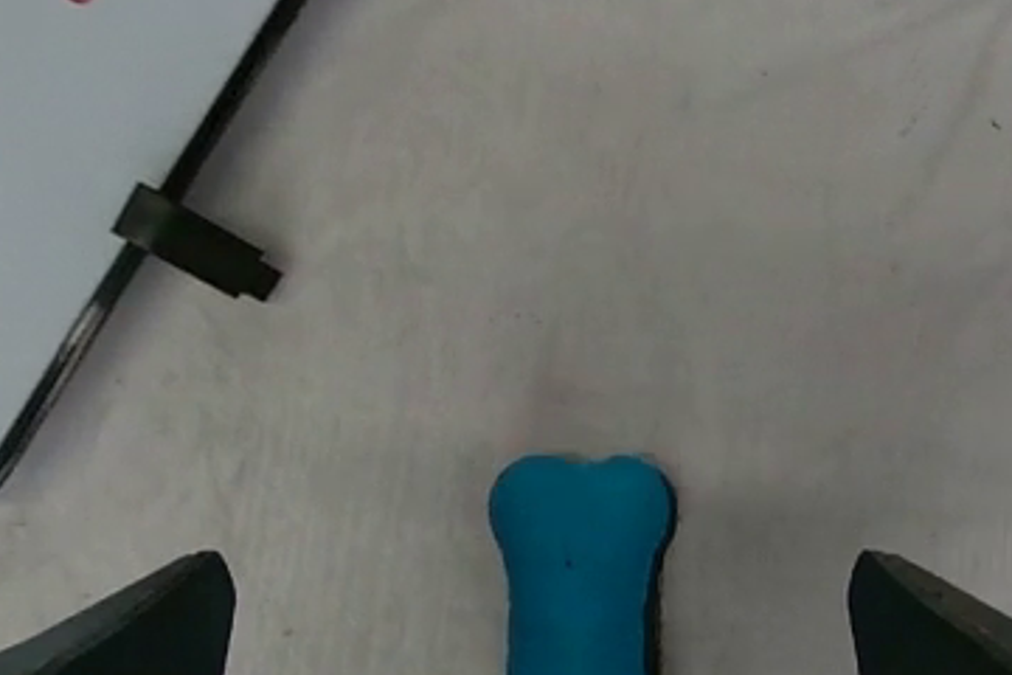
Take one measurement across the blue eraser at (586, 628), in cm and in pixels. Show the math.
True size ≈ 3.2 cm
Endpoints: (509, 626), (655, 630)
Size in the image = √((655 - 509)² + (630 - 626)²) = 146 px
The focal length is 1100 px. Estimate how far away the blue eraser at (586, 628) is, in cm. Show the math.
Distance = focal length × true size / size in the image = 1100 × 3.2 / 146 = 24.1 cm
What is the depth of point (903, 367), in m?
0.243
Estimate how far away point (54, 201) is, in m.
0.253
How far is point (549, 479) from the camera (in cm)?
23.7
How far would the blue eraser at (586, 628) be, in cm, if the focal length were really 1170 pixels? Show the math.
Distance = focal length × true size / size in the image = 1170 × 3.2 / 146 = 25.6 cm
